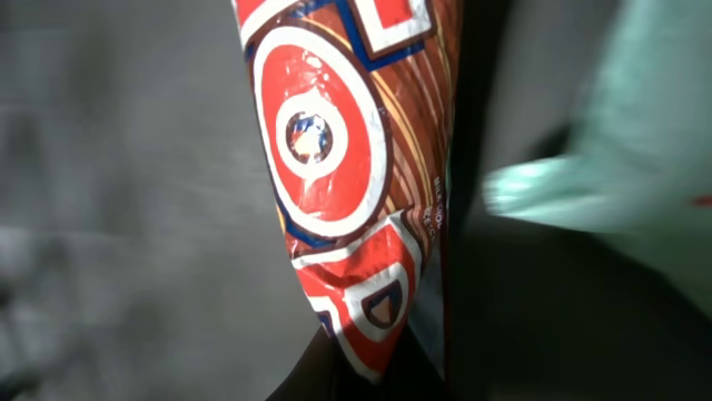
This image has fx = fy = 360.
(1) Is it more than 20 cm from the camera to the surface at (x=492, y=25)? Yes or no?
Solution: no
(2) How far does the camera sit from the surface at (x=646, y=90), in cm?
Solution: 6.9 cm
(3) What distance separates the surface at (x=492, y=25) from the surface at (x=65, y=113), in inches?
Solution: 4.5 in
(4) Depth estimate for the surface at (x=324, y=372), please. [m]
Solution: 0.064 m
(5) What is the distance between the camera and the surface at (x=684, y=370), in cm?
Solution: 8.9 cm
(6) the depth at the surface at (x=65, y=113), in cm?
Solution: 10.0 cm
